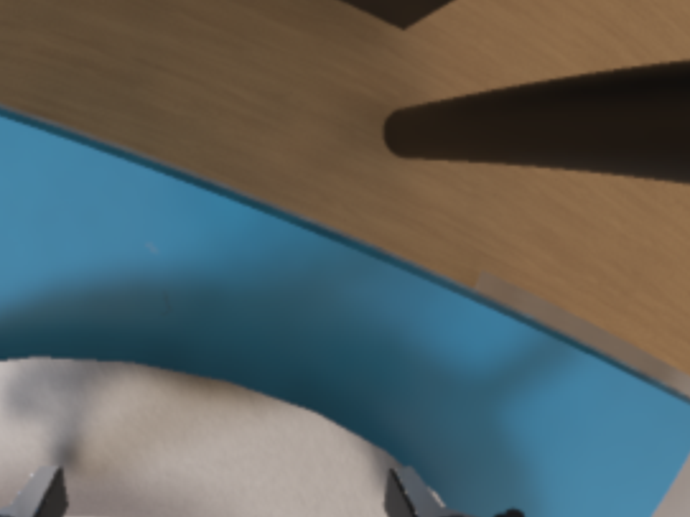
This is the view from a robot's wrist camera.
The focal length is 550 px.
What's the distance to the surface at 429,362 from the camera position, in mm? About 147mm
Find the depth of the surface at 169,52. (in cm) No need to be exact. About 82cm
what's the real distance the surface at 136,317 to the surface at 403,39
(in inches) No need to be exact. About 35in
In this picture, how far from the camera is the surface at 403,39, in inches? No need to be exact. About 36in
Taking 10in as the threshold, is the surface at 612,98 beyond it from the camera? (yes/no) Yes
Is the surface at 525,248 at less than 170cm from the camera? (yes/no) Yes
